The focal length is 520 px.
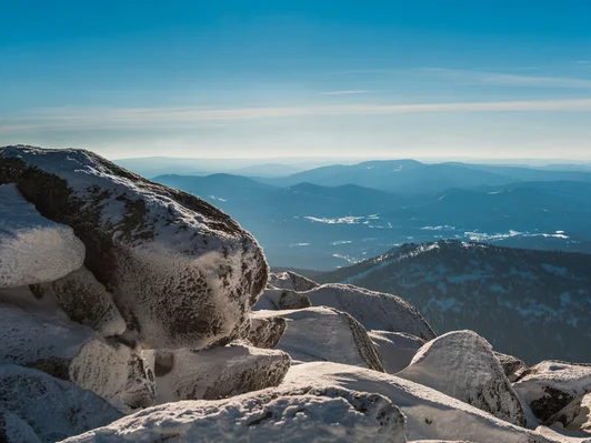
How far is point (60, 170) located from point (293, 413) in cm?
957

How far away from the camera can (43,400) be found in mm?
9935

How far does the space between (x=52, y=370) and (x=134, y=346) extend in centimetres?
200

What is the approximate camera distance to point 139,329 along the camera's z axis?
1269 centimetres

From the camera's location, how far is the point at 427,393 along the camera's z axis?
1459 centimetres

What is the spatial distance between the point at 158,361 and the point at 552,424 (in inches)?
578

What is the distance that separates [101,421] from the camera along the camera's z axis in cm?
1017

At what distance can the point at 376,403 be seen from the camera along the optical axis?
769 cm

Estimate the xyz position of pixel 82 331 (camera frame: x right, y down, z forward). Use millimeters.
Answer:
(-4960, 2565, 12145)

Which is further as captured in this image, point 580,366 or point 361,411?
point 580,366

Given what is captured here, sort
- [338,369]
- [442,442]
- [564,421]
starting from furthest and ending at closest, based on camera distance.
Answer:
[564,421]
[338,369]
[442,442]

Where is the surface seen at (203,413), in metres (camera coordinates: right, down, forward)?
(-1.33, 2.78, 7.55)

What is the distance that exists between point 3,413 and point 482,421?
436 inches

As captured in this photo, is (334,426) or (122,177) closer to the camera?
(334,426)

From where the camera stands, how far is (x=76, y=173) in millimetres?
13514

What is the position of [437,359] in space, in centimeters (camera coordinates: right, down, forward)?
(502, 489, 1857)

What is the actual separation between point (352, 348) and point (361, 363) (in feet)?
3.39

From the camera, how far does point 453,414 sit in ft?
44.2

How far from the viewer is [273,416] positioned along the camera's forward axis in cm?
742

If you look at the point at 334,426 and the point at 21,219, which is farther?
the point at 21,219

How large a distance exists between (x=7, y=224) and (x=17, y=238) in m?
0.44

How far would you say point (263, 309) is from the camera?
27.4m

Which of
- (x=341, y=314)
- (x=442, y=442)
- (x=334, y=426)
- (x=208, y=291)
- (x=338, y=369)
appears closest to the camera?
(x=334, y=426)
